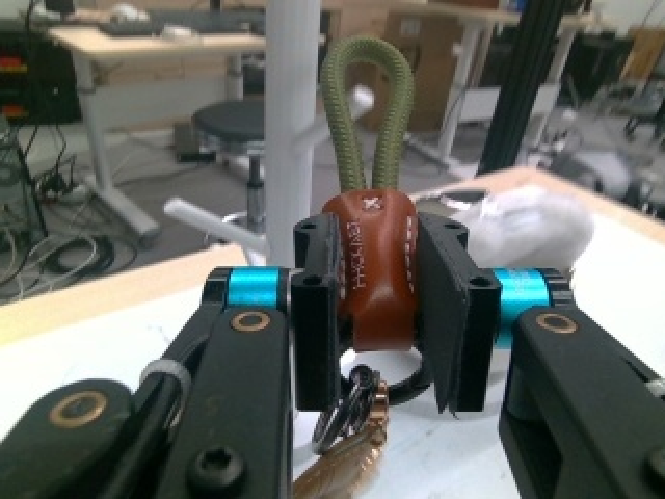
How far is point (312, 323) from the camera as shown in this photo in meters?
0.08

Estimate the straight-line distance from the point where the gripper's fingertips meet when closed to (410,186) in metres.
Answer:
2.08

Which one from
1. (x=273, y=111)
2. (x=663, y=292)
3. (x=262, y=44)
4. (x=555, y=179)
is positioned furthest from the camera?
(x=262, y=44)

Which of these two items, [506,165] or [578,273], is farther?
[506,165]

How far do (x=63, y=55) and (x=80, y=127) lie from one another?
34.0 centimetres

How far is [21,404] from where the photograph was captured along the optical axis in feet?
0.93

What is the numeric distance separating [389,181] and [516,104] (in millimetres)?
1431

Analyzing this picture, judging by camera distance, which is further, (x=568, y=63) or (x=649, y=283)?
(x=568, y=63)

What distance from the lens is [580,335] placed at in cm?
7.0

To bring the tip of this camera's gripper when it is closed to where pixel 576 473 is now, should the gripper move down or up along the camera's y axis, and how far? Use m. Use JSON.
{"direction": "down", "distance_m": 0.020}

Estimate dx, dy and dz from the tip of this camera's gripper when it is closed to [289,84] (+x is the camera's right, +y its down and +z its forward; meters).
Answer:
(-0.028, -0.074, 0.067)

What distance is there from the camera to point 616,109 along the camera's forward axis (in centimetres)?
337.8

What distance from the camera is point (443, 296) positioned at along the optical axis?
0.288ft

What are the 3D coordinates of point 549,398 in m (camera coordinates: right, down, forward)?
(0.030, 0.021, 0.062)

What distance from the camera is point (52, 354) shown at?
0.32 meters

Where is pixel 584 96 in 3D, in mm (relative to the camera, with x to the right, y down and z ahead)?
(1944, -1176, 3430)

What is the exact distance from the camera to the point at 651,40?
3439 mm

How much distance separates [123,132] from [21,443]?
2561mm

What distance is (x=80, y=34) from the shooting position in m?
1.22

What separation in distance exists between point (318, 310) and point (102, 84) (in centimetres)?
182.6

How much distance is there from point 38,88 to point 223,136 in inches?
67.52

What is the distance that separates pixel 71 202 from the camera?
1.70 metres

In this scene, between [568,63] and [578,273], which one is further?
[568,63]

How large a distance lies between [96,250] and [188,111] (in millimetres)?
683

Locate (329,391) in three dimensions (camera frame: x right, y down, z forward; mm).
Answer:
(-1, 28, 88)

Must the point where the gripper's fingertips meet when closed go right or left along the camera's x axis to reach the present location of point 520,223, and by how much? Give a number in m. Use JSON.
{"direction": "right", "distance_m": 0.092}

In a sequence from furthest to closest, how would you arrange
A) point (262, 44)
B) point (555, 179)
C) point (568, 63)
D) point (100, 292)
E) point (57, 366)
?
point (568, 63) → point (262, 44) → point (555, 179) → point (100, 292) → point (57, 366)
